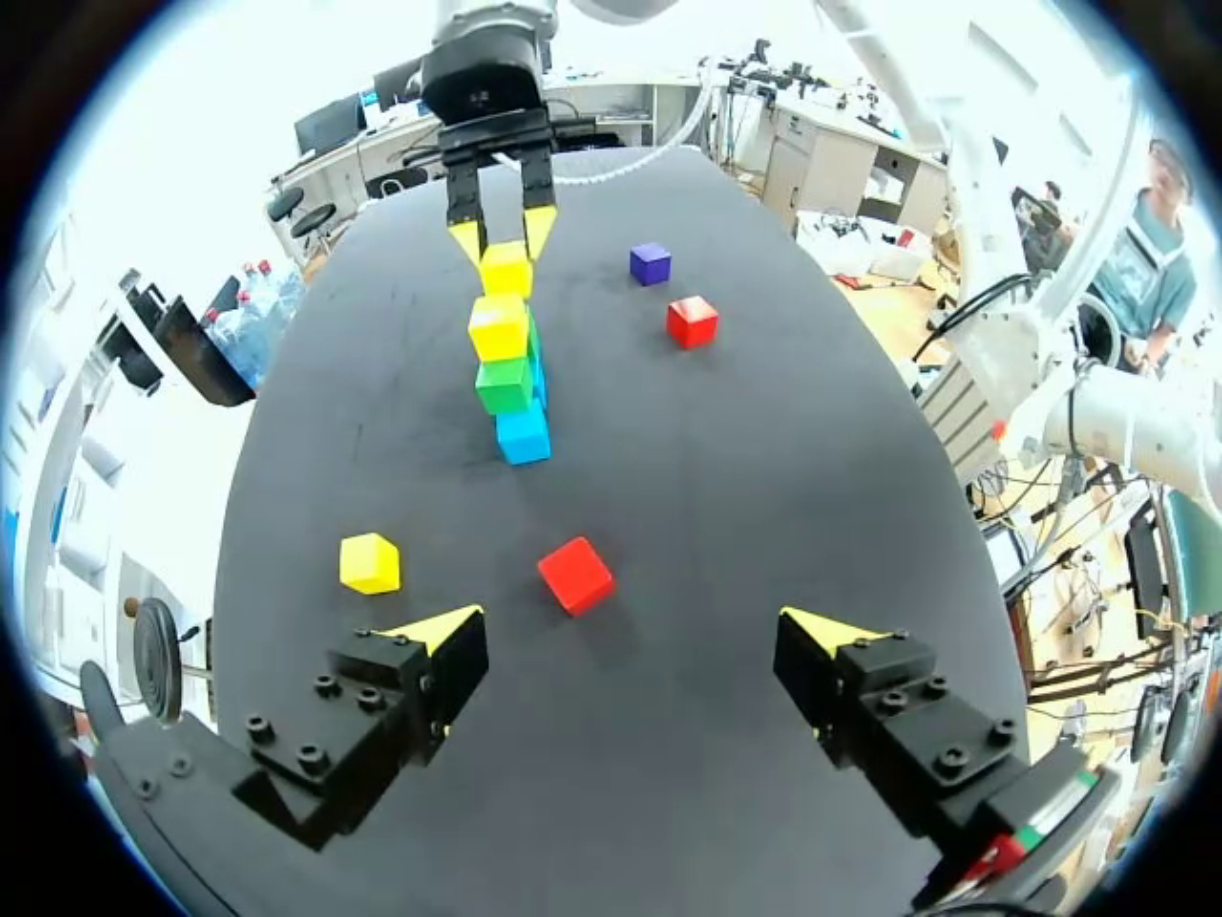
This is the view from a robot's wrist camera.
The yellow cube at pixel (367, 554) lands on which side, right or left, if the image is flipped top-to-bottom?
Left
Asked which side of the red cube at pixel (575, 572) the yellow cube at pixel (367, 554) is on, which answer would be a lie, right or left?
Right
